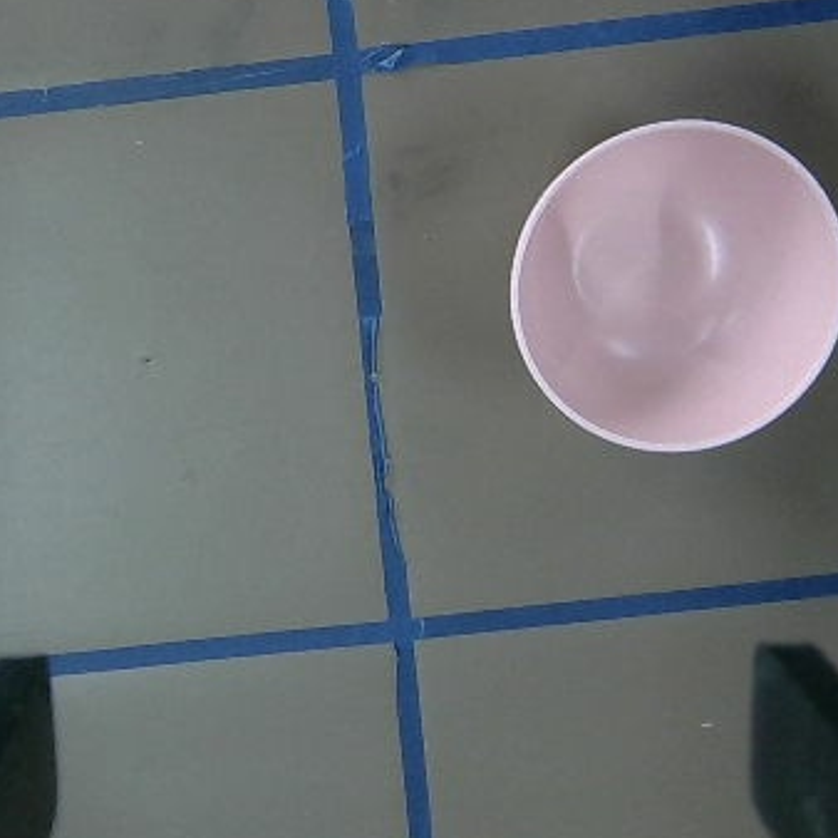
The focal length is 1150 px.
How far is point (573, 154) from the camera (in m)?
0.450
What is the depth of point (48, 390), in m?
0.467
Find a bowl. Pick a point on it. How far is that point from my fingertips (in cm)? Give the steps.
Where the fingertips would meet: at (395, 678), depth ≈ 16.0 cm
Bowl: at (683, 266), depth ≈ 45.1 cm
Forward = object depth - fingertip depth = 45.1 - 16.0 = 29.1 cm
Right of the fingertips ≈ 13.5 cm
Down from the fingertips ≈ -5.7 cm
Total distance = √(forward² + right² + down²) = √(29.1² + 13.5² + (-5.7)²) = 32.6 cm
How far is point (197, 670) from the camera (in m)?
0.488
